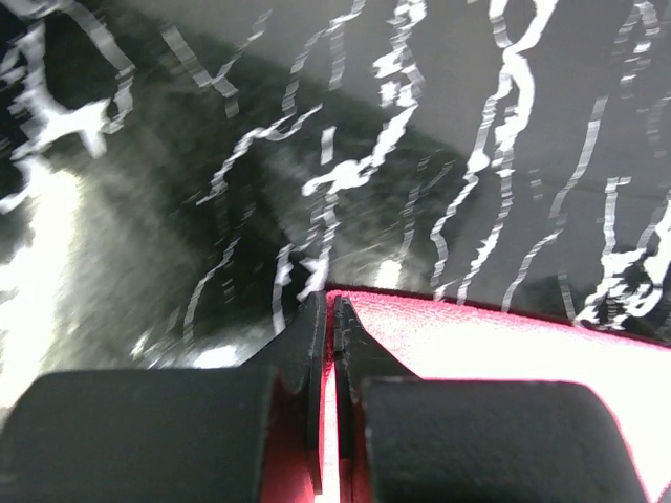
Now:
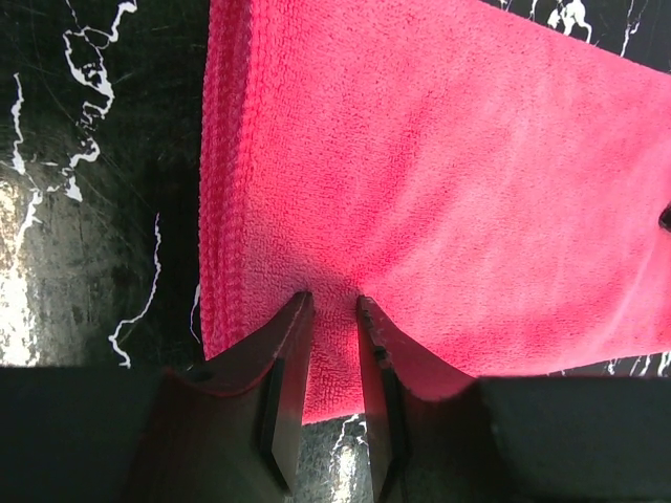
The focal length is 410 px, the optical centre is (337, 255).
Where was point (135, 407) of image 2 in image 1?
on the gripper
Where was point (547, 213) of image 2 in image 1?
out of view
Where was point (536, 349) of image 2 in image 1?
out of view
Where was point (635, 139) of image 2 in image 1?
out of view
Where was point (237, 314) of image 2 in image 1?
out of view
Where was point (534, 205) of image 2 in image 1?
out of view
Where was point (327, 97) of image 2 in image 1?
out of view
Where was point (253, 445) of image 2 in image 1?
on the gripper
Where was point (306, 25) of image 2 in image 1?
out of view
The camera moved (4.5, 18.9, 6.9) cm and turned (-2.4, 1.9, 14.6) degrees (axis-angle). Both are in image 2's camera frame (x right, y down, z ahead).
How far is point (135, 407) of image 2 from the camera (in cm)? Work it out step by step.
In image 1: it moves with the camera, so can't triangulate
Depth: about 3.3 cm
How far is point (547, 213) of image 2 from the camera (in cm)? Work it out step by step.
In image 1: out of view, so can't triangulate
Depth: about 19.2 cm
